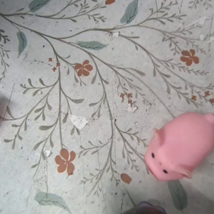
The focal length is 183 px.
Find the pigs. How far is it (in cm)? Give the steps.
Pixel: (181, 145)
Endpoints: (147, 145), (213, 147)
Span in pixels = √((213 − 147)² + (147 − 145)²) = 66 px
Actual span ≈ 3.9 cm
Distance = focal length × actual span / span in pixels = 183 × 3.9 / 66 = 10.8 cm
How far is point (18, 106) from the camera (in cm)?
15.9
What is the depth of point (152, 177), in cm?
12.8
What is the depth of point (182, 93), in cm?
13.9
